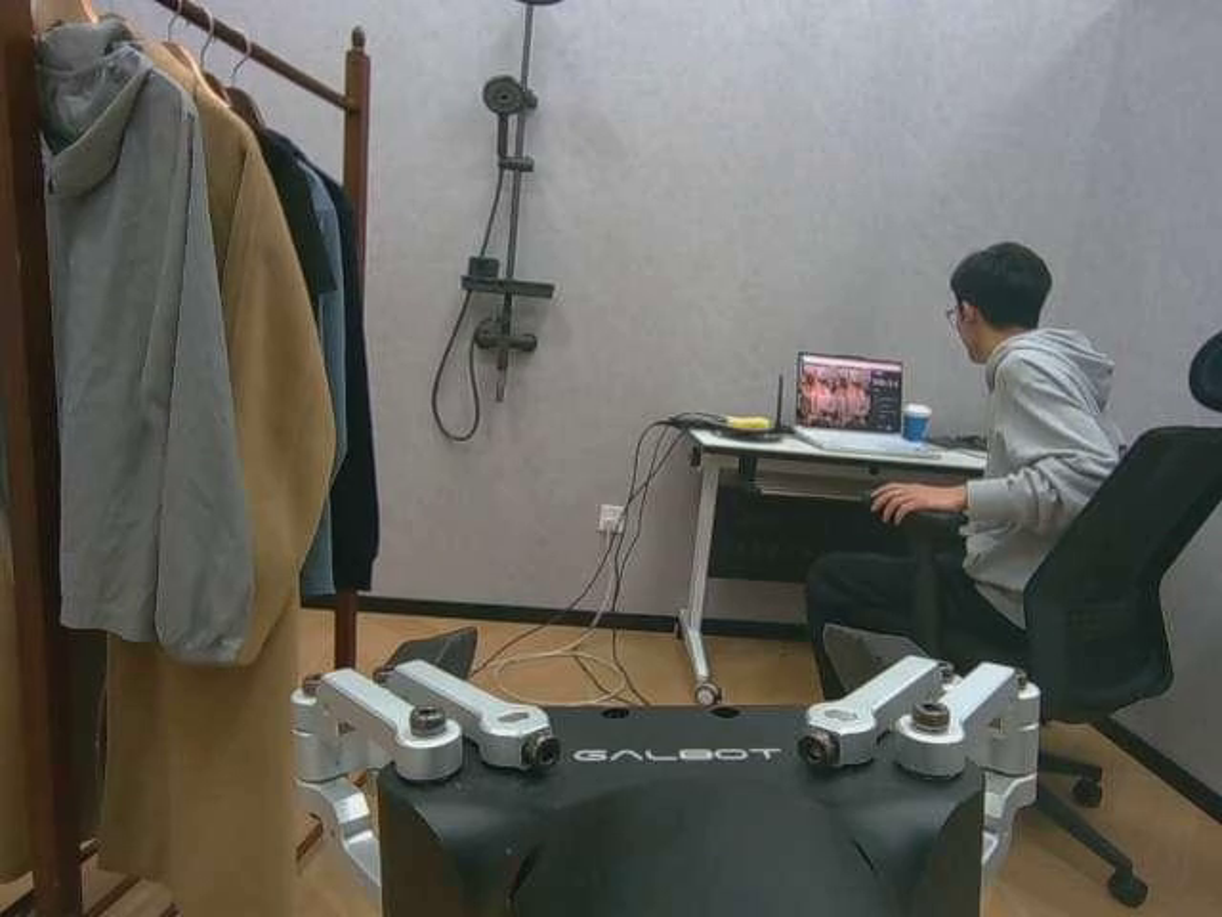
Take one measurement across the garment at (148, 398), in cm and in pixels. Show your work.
Real span ≈ 63.0 cm
Endpoints: (134, 47), (159, 641)
Apparent span = √((159 − 134)² + (641 − 47)²) = 595 px
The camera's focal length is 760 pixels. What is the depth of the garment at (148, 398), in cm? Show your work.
Distance = focal length × real span ÷ apparent span = 760 × 63.0 ÷ 595 = 80.5 cm
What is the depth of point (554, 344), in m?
2.39
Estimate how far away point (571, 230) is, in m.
2.33
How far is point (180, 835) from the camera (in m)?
0.96
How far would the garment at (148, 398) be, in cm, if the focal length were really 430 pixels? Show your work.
Distance = focal length × real span ÷ apparent span = 430 × 63.0 ÷ 595 = 45.5 cm
